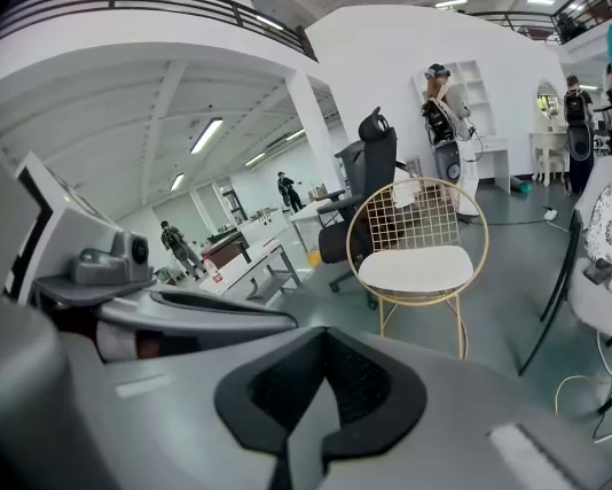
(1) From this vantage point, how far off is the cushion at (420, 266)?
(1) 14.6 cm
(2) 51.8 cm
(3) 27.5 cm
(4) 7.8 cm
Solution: (2)
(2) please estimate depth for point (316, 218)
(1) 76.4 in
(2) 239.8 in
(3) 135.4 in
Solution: (1)
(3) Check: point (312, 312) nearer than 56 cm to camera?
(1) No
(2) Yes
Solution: (1)
